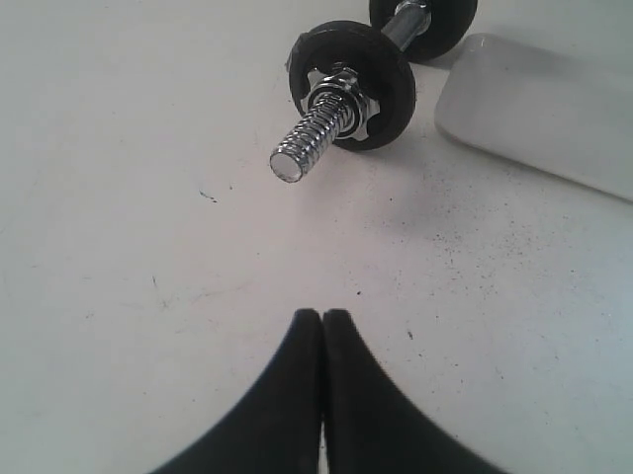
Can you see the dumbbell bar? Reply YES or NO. YES
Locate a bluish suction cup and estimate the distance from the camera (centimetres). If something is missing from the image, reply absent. absent
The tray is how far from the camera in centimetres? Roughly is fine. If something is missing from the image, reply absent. Around 42 centimeters
